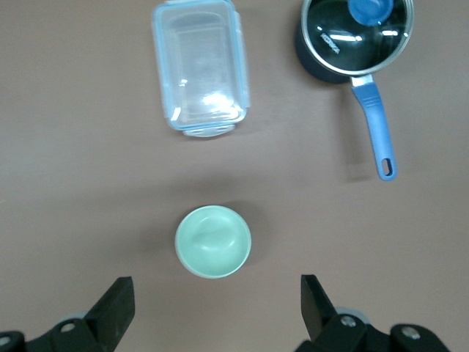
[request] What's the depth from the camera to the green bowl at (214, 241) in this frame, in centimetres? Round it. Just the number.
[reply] 55
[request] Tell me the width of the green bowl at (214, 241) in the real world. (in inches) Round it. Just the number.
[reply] 5
